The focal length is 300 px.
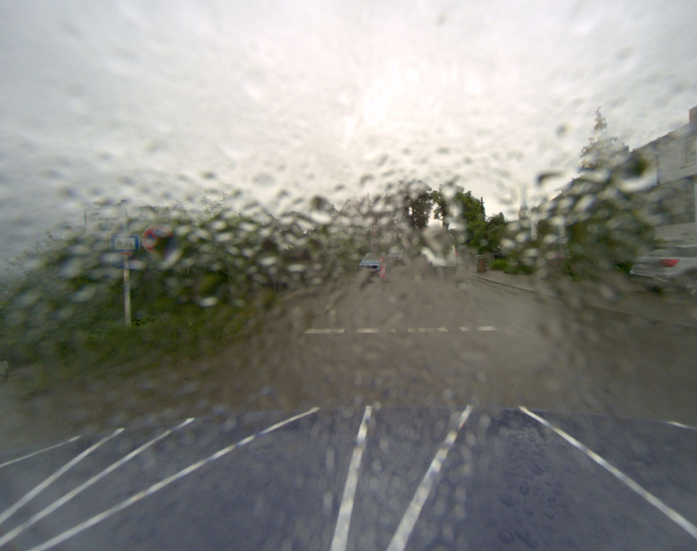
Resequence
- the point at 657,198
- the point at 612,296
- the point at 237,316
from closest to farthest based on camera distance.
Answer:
1. the point at 237,316
2. the point at 612,296
3. the point at 657,198

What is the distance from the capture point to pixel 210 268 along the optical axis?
6.42 m

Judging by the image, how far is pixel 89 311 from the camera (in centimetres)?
575

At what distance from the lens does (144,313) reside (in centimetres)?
642

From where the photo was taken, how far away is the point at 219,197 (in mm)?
6612

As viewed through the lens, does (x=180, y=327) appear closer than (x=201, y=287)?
Yes

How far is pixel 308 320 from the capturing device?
23.3 ft

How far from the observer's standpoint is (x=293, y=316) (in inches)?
304

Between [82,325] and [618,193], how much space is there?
2265 cm

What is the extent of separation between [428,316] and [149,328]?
20.4ft

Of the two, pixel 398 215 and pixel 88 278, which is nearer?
pixel 88 278

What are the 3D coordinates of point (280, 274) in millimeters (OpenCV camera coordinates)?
(-2085, -62, 9618)

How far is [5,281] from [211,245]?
10.8 feet

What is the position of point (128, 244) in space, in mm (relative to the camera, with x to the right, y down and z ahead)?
(-3968, -590, 5721)

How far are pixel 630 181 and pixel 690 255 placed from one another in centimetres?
1232

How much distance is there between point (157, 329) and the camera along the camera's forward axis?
5605mm

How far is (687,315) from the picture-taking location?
20.4 ft

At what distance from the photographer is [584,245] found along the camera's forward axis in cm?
1145

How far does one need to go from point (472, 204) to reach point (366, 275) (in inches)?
2732

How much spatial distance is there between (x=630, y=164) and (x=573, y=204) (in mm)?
6504

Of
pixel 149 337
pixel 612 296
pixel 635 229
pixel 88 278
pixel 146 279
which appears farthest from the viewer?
pixel 635 229

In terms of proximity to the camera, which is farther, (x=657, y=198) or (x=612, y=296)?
(x=657, y=198)

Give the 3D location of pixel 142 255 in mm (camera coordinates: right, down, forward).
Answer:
(-3871, -408, 5966)
